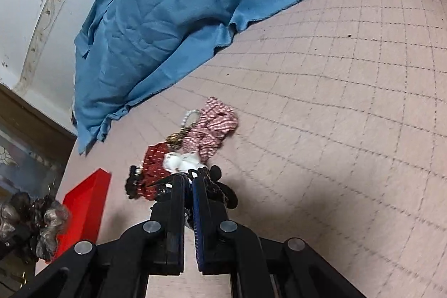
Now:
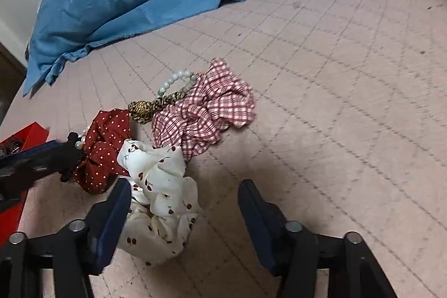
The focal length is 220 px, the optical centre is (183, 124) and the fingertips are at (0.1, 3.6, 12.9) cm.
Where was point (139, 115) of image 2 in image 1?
[174, 143]
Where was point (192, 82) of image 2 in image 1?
[198, 115]
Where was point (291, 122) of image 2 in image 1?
[258, 122]
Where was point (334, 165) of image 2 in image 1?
[283, 139]
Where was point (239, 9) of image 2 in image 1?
[226, 53]
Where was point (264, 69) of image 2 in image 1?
[242, 94]
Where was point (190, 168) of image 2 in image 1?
[208, 165]
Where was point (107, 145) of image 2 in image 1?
[157, 165]
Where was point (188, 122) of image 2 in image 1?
[200, 138]
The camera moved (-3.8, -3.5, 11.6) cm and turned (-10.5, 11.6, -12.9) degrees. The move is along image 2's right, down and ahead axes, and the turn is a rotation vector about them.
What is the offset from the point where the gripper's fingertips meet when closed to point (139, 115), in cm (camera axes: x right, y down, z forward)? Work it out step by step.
Same point in image 1: (174, 143)
Lens distortion: small
Without the rotation = (174, 143) rotated by (10.5, -11.6, 12.9) degrees = (129, 95)
Shift in y = 95 − 115 = -20 px
Pixels from centre = 95 − 124 = -29 px
Depth = (focal length × move down − pixels from centre × move ahead) ÷ shift = (220 × (-3.5) − (-29) × 11.6) ÷ (-20) = (-770 − (-336.4)) ÷ (-20) = -433.6 ÷ (-20) = 21.7 cm
Right of the camera = (x − centre x) × depth ÷ focal length = (139 − 183) × 21.7 ÷ 220 = -4.3 cm
Down from the camera = (y − centre y) × depth ÷ focal length = (115 − 124) × 21.7 ÷ 220 = -0.9 cm
Offset = (right, down, depth) − fingertips = (-4.3, -0.9, 21.7) − (0.1, 3.6, 12.9) = (-4.4, -4.5, 8.8) cm
Between the fingers? no
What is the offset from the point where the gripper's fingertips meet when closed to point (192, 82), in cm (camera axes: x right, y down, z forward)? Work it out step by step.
Same point in image 1: (198, 115)
Lens distortion: small
Without the rotation = (198, 115) rotated by (10.5, -11.6, 12.9) degrees = (160, 73)
Shift in x = 160 − 192 = -32 px
Pixels from centre = 160 − 183 = -23 px
Depth = (focal length × move right − pixels from centre × move ahead) ÷ shift = (220 × (-3.8) − (-23) × 11.6) ÷ (-32) = (-836 − (-266.8)) ÷ (-32) = -569.2 ÷ (-32) = 17.8 cm
Right of the camera = (x − centre x) × depth ÷ focal length = (192 − 183) × 17.8 ÷ 220 = 0.7 cm
Down from the camera = (y − centre y) × depth ÷ focal length = (82 − 124) × 17.8 ÷ 220 = -3.4 cm
Offset = (right, down, depth) − fingertips = (0.7, -3.4, 17.8) − (0.1, 3.6, 12.9) = (0.6, -7.0, 4.9) cm
Between the fingers? no
